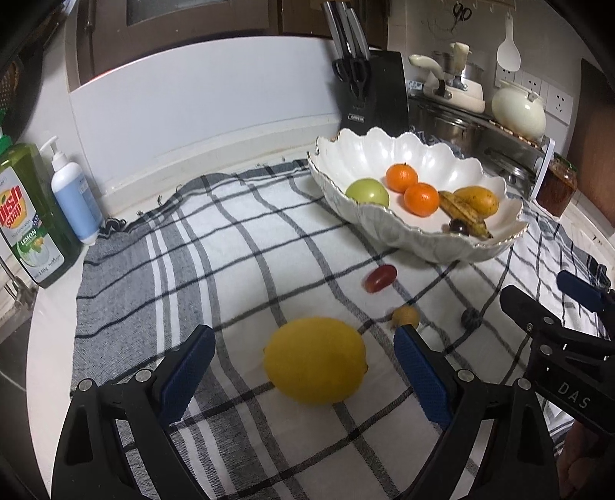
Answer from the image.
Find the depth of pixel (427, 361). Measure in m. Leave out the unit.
0.076
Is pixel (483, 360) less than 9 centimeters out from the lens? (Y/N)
N
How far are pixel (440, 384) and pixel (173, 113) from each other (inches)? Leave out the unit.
18.0
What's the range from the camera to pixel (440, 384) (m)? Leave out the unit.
0.062
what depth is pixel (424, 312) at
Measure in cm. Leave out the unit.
18.5
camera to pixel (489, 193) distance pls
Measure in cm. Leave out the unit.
23.1
